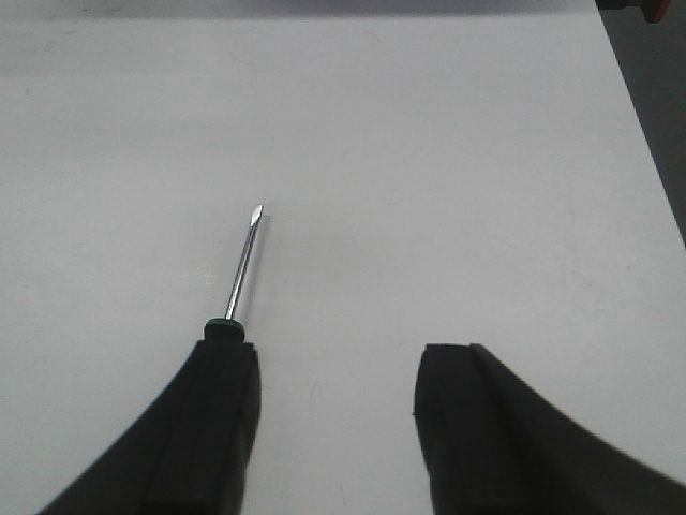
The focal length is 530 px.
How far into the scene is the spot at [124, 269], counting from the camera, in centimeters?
38.5 cm
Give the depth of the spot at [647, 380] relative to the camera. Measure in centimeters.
32.1 cm
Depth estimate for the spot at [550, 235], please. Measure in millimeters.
385 mm
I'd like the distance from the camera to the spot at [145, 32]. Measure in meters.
0.550 m
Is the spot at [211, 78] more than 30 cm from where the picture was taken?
yep
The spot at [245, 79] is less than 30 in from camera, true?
yep
